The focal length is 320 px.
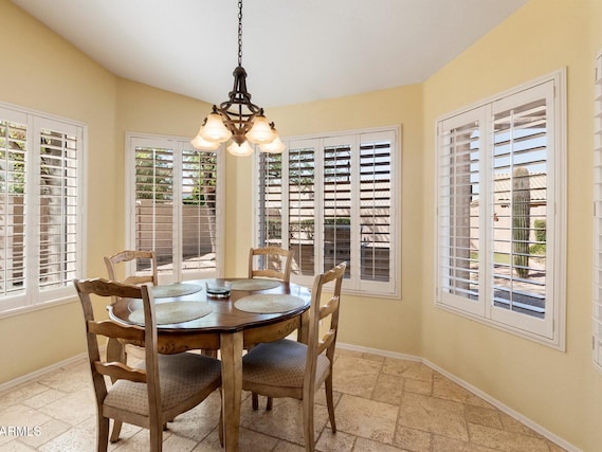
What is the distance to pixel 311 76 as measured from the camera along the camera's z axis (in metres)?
3.01

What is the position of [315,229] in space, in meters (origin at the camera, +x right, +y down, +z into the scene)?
(0.16, 0.04, 3.42)

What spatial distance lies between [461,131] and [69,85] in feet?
11.3

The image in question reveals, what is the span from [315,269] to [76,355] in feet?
7.85

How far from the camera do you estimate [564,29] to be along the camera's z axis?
5.99 feet

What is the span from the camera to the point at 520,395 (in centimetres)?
211

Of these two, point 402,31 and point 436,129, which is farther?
point 436,129

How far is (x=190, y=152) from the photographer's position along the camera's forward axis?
11.9 ft

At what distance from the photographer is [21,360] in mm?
2554

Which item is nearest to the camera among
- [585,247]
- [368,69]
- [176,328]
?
[176,328]

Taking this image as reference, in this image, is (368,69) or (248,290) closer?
(248,290)

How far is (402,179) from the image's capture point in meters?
3.07

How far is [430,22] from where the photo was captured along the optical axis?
2211 millimetres

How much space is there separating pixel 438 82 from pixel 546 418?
2611 mm

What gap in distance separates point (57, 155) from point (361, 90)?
286 cm

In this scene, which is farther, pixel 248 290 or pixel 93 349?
pixel 248 290

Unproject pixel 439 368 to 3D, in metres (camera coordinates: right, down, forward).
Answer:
(1.22, 1.26, 2.79)

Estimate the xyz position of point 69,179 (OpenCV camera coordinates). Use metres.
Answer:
(-2.11, -0.42, 2.93)

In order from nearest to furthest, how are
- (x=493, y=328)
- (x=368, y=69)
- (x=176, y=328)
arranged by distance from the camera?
1. (x=176, y=328)
2. (x=493, y=328)
3. (x=368, y=69)

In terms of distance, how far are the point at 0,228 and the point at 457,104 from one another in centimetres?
368

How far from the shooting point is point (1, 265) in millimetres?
2428

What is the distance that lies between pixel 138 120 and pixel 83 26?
940mm

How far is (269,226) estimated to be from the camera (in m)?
3.71
